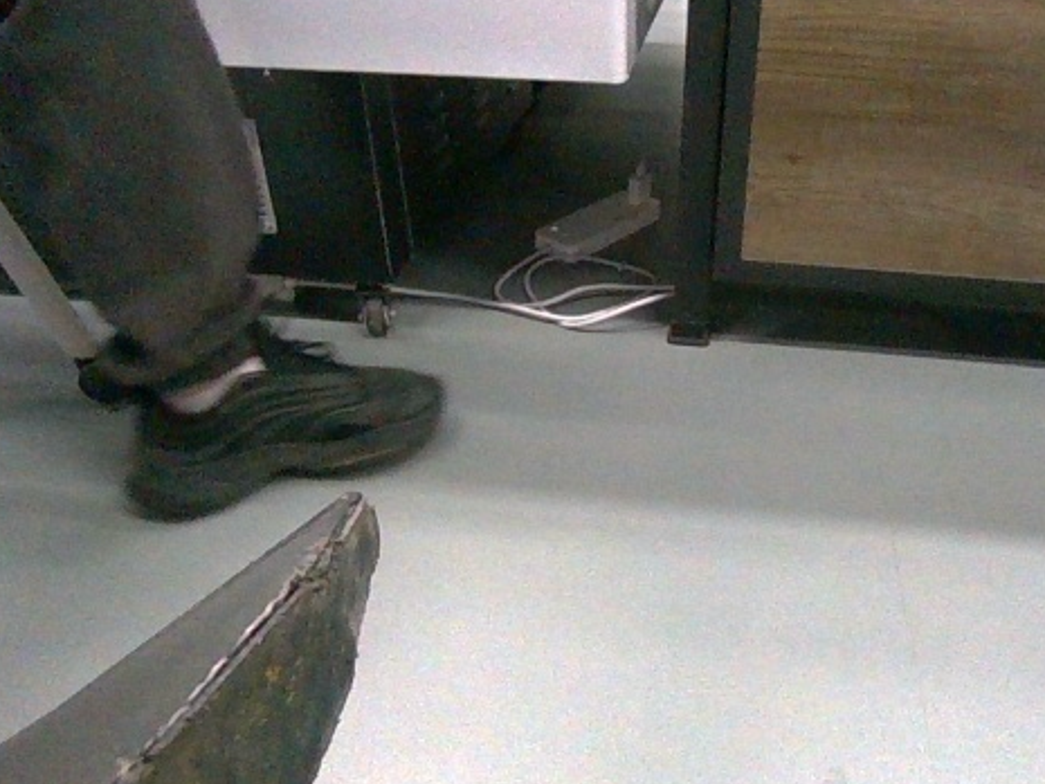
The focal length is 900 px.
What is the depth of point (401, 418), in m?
0.888
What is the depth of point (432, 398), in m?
0.908
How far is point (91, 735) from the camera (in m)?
0.063
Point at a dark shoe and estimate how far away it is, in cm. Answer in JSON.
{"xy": [311, 416], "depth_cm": 85.8}
